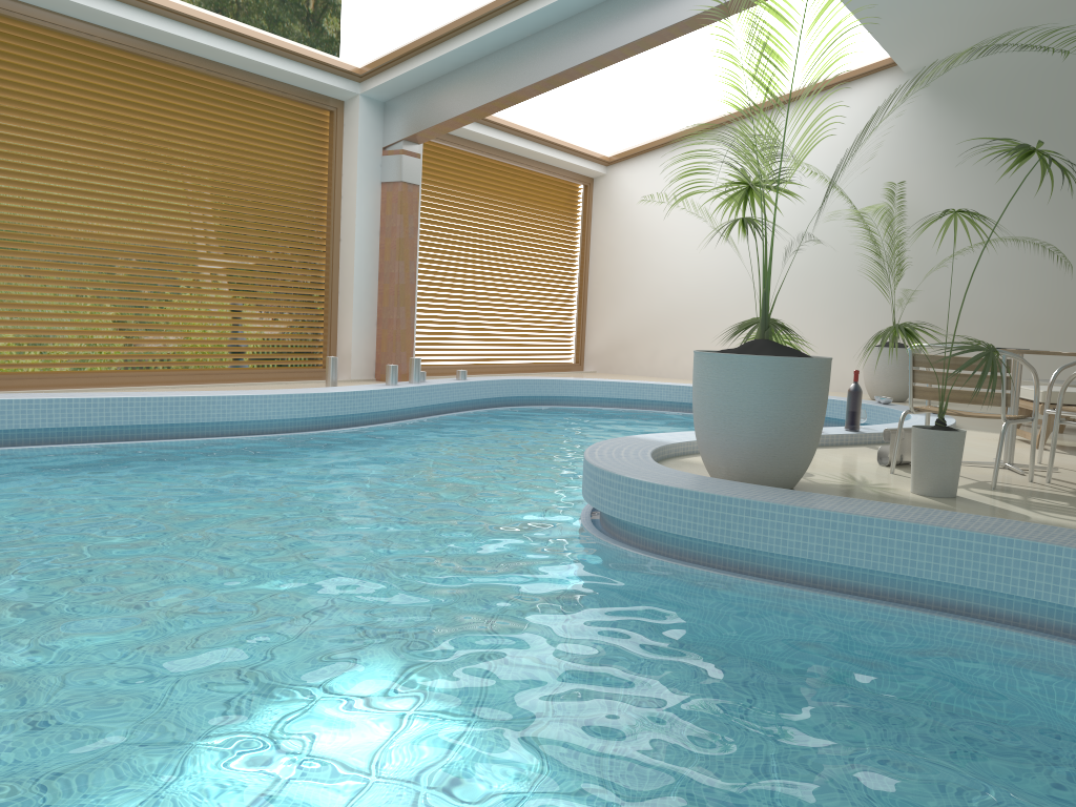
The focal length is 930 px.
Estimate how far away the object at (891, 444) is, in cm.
558.4
